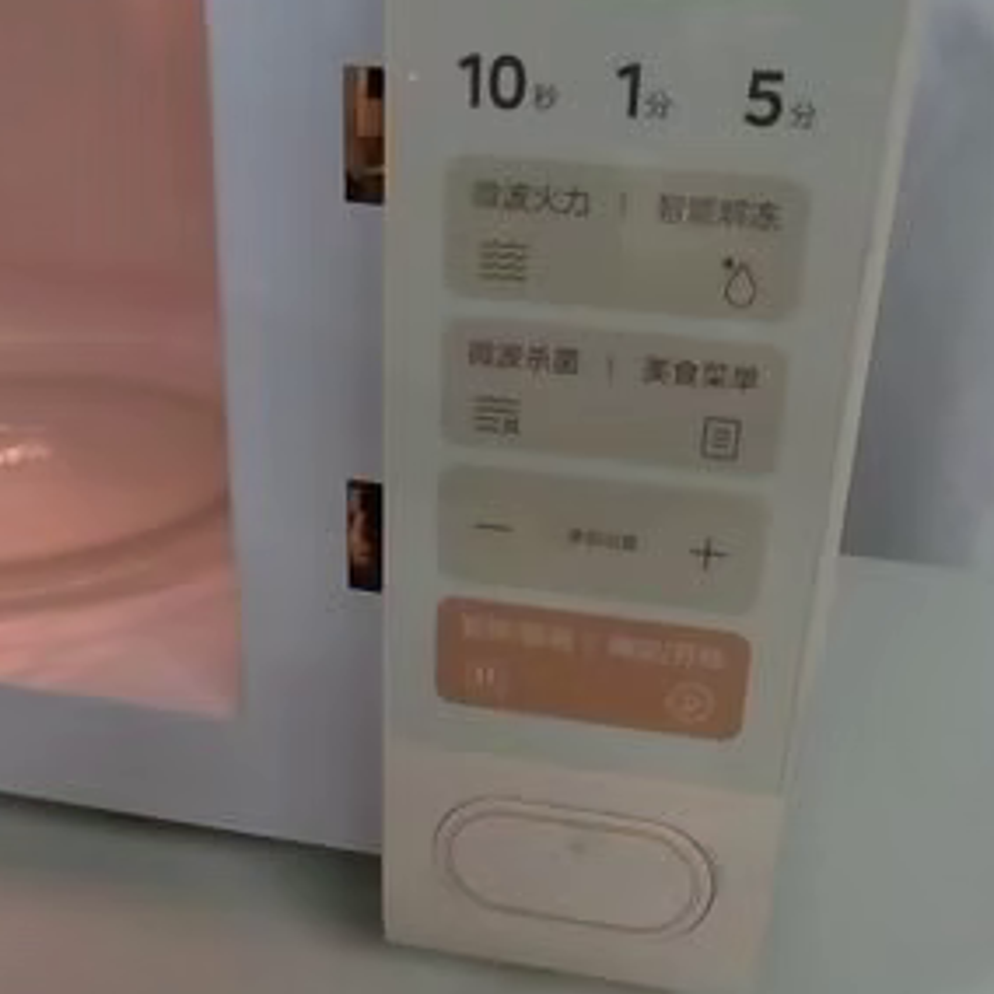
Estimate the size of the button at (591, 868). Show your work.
Physical span ~ 5.7 cm
Opposite edges: (440, 843), (716, 889)
Span in pixels = sqrt((716 - 440)**2 + (889 - 843)**2) = 280 px
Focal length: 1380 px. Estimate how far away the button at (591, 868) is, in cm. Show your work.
Depth = focal length * physical span / span in pixels = 1380 * 5.7 / 280 = 28.1 cm
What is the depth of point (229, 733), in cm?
31.0
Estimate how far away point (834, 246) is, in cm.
21.7
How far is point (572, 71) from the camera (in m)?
0.213
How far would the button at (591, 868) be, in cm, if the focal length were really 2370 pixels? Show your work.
Depth = focal length * physical span / span in pixels = 2370 * 5.7 / 280 = 48.2 cm
